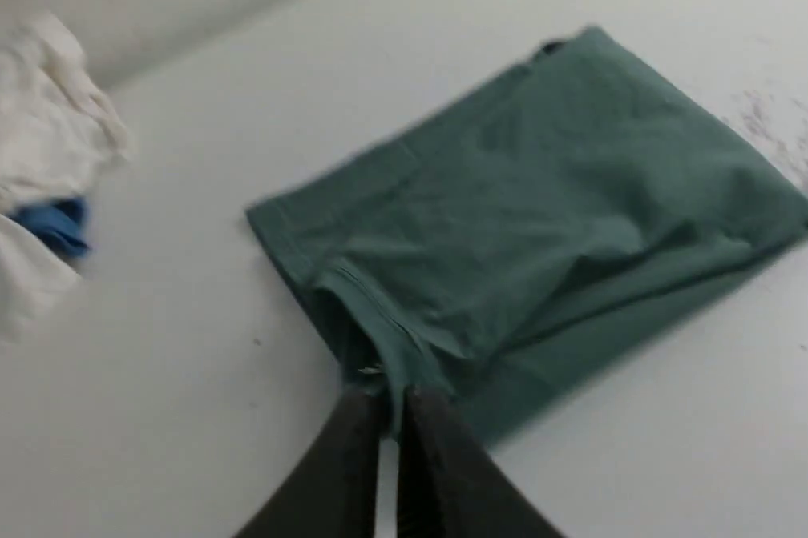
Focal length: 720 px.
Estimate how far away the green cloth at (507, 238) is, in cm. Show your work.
True span ≈ 31.5 cm
Opposite edges: (332, 349), (707, 113)
Apparent span = √((707 - 332)² + (349 - 113)²) = 443 px
Depth = focal length · true span / apparent span = 720 · 31.5 / 443 = 51.2 cm
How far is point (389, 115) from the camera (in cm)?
61.9
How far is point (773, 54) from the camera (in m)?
0.59
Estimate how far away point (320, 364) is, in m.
0.49
